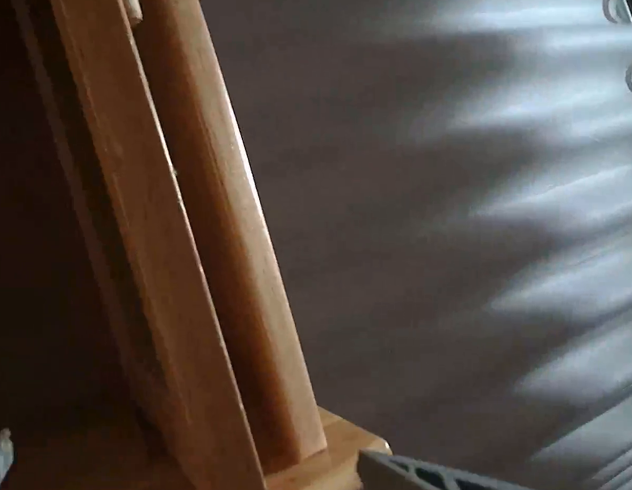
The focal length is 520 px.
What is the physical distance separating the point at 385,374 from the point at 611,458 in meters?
0.842

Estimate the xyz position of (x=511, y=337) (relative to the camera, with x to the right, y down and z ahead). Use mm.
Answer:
(508, 231, 1383)

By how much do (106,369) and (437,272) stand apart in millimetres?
997

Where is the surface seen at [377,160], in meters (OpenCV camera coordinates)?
(0.143, -0.195, 1.242)

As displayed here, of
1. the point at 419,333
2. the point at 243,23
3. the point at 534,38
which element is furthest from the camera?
the point at 534,38

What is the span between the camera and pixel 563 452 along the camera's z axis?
1450 mm

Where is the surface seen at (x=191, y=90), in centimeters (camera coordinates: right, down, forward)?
(-4.3, -5.6, 18.3)

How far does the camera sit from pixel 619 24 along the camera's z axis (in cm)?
168.5

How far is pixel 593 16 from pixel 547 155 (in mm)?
560

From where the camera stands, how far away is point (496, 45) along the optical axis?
4.620 ft

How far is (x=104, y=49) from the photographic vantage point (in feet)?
0.475

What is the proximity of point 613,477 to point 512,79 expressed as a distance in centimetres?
117.1

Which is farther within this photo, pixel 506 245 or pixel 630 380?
pixel 630 380

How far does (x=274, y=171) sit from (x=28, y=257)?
29.80 inches

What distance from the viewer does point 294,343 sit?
197 millimetres

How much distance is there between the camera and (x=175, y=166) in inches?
7.39

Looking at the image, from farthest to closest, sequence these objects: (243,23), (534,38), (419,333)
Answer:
(534,38) > (419,333) > (243,23)

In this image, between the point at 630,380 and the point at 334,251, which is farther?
the point at 630,380

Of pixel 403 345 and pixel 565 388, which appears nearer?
pixel 403 345

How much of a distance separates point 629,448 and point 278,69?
4.827ft

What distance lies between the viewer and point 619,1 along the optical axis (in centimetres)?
172.8

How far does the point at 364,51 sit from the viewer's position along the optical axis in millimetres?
1239

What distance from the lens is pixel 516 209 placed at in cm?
143.4
